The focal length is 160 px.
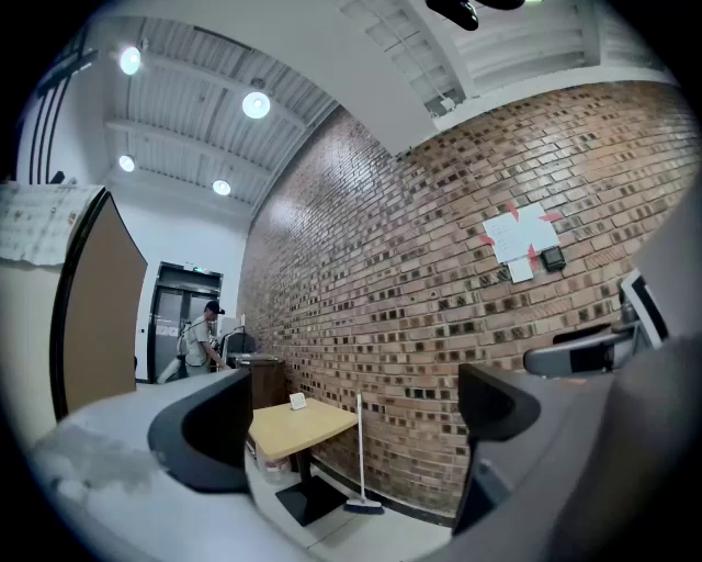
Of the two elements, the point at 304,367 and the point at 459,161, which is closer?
the point at 459,161

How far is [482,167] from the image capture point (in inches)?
25.16

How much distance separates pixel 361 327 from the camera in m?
1.03

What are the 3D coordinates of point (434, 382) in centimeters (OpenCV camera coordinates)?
(37.1, 45.7, 67.0)

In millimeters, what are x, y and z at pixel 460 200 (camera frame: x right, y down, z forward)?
(538, -438, 719)

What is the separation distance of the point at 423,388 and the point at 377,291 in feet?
1.91

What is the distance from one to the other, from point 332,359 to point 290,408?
0.50m

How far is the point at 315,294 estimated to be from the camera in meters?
1.46

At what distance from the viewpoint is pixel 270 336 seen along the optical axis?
6.860ft

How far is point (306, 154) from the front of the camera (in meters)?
2.59

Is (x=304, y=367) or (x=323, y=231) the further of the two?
(x=323, y=231)

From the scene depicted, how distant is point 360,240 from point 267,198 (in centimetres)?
458.0

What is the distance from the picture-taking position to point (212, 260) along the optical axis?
4170mm

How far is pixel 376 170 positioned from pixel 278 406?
6.590 ft

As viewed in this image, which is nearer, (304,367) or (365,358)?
(365,358)

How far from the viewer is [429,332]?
2.434 ft

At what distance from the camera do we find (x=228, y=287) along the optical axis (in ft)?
14.57
